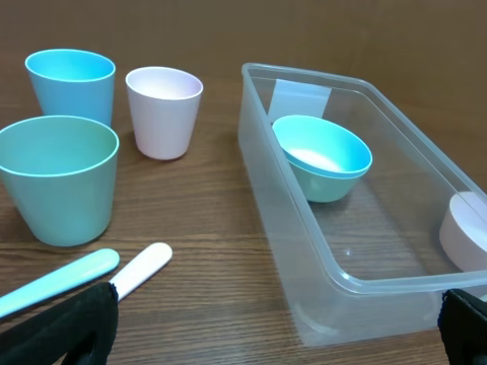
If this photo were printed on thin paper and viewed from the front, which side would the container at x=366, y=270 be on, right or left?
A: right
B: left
A

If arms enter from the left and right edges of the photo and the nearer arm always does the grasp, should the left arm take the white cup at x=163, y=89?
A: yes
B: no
A

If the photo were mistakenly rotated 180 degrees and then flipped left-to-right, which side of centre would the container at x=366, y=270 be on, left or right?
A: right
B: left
A

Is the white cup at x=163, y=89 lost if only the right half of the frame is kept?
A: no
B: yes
B

